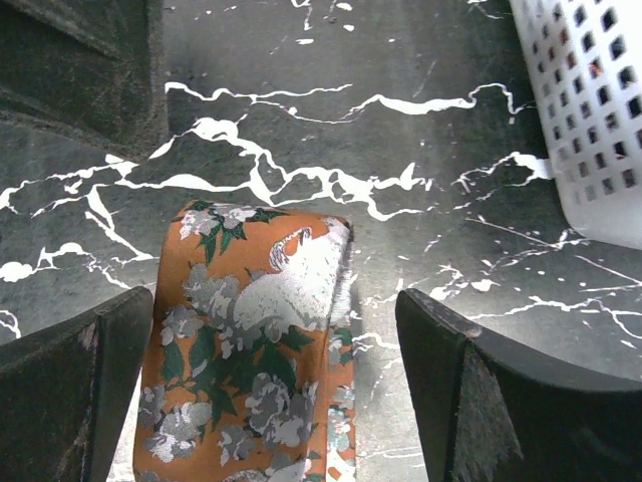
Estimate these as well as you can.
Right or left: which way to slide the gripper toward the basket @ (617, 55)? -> Right.
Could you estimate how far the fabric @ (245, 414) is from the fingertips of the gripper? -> 39 mm.
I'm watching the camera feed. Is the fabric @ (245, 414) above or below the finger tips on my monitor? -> Below.
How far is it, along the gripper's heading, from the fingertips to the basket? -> 53 mm.
